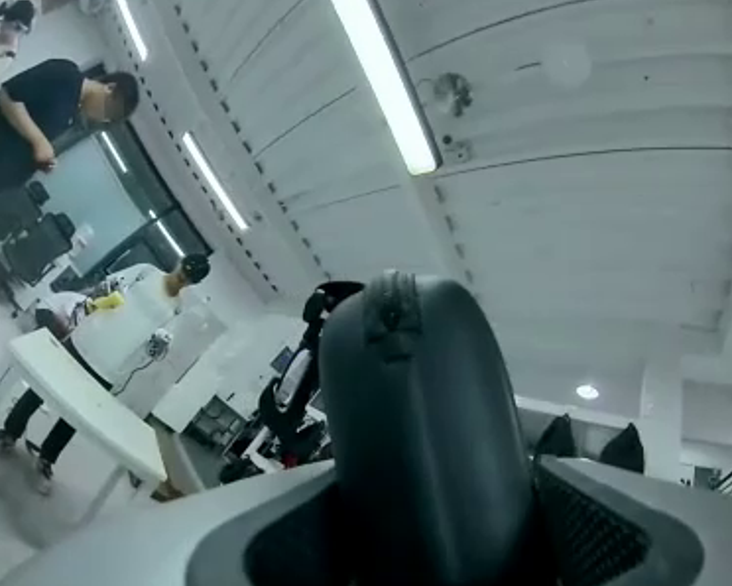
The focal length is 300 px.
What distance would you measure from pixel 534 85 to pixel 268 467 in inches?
97.31

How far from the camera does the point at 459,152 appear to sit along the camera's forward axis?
165.3cm

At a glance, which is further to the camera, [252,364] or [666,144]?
[252,364]

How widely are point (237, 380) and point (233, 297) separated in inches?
50.29

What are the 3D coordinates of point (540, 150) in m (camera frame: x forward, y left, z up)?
(1.334, -0.885, 0.795)

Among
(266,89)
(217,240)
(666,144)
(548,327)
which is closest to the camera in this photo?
(666,144)

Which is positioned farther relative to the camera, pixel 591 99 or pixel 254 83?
pixel 254 83

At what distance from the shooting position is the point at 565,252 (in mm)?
1595

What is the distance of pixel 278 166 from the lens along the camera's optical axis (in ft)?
9.38

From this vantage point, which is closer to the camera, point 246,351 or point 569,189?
point 569,189

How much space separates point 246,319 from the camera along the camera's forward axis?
481.7 centimetres

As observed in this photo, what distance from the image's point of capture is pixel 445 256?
205.6 centimetres

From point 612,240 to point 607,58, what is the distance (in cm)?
99.7

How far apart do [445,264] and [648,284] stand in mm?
1380

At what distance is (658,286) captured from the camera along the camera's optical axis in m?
1.26

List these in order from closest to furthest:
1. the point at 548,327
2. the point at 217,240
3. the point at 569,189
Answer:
the point at 569,189
the point at 548,327
the point at 217,240

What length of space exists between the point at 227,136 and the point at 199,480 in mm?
3484

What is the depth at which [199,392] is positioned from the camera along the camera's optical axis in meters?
4.13

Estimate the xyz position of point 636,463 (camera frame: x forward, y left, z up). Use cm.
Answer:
(61.2, -85.0, -56.2)

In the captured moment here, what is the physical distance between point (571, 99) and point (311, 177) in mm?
2144

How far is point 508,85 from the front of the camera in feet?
4.04

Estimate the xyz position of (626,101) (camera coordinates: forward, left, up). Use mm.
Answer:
(900, -1112, 934)

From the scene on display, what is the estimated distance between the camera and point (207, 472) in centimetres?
313.7
